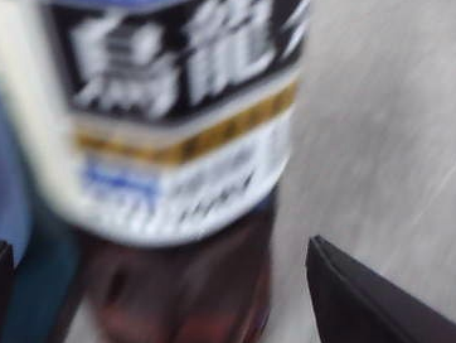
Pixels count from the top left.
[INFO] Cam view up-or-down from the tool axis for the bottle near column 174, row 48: up
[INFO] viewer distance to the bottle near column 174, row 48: 7.4 cm
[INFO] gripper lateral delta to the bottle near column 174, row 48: right: 0.1 cm
